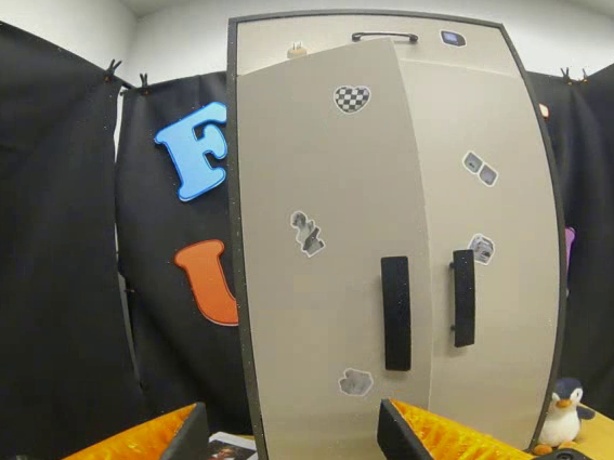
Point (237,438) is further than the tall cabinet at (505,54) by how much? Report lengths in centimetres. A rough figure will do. Approx. 20 cm.
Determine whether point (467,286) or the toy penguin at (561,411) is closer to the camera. Point (467,286).
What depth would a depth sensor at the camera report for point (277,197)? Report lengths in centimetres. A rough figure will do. Approx. 43 cm.
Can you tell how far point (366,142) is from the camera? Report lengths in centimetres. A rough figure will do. Approx. 39 cm.
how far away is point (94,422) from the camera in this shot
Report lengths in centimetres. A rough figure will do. Approx. 72 cm.
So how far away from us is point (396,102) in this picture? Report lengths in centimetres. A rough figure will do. Approx. 38 cm.
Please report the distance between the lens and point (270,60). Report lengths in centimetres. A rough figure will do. Approx. 50 cm.
